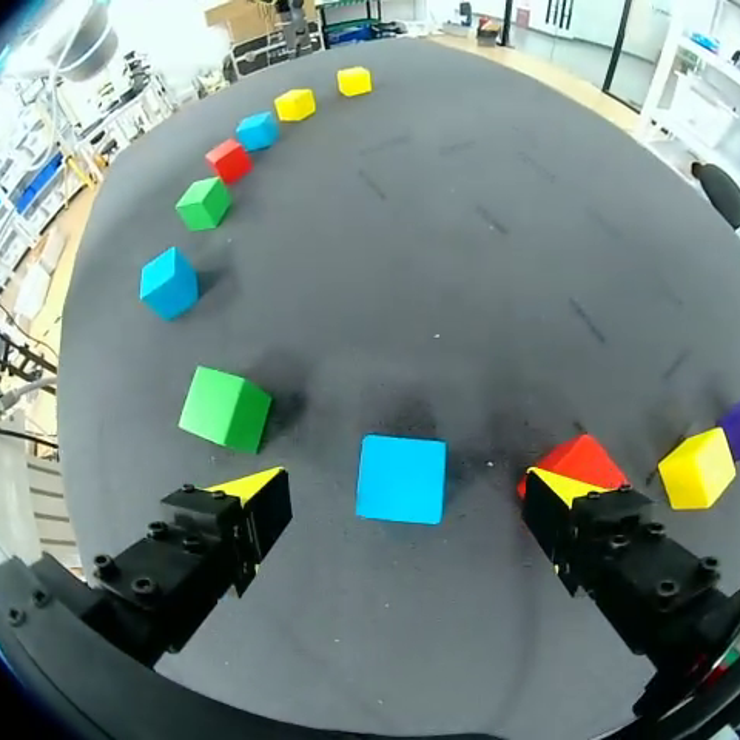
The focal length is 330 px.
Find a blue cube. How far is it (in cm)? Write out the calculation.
Position in the image: (404, 477)
Edge pixels: (358, 475), (446, 484)
Apparent size = √((446 - 358)² + (484 - 475)²) = 88 px
True size ≈ 3.0 cm
Depth = focal length × true size / apparent size = 330 × 3.0 / 88 = 11.2 cm
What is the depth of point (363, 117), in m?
0.255
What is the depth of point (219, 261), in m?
0.184
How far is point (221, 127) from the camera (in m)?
0.281
